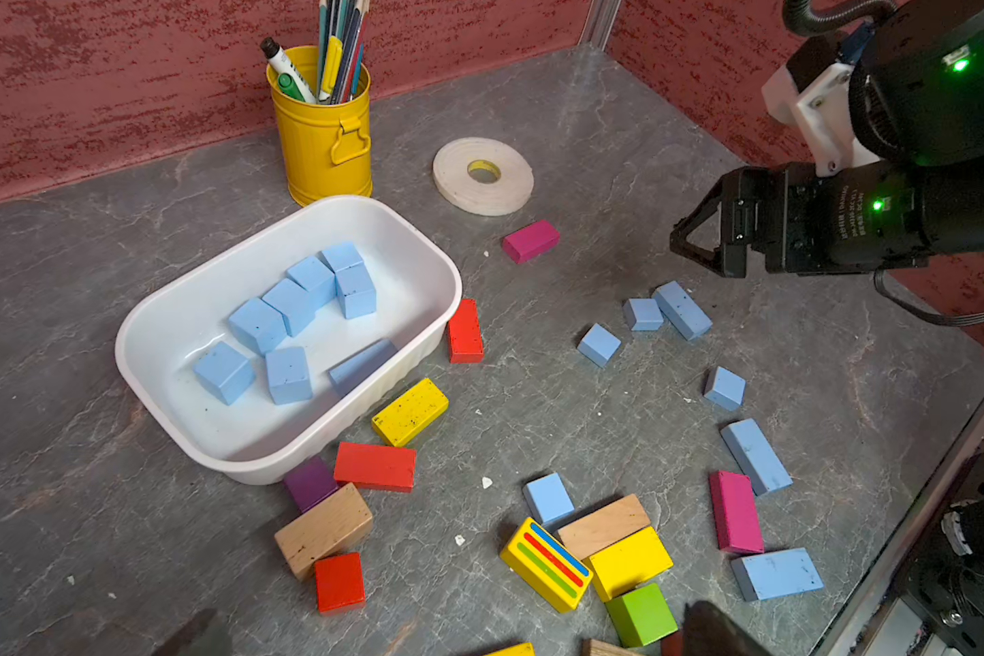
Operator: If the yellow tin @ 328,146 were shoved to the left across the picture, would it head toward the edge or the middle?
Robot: the edge
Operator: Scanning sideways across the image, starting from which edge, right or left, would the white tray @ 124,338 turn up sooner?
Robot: left
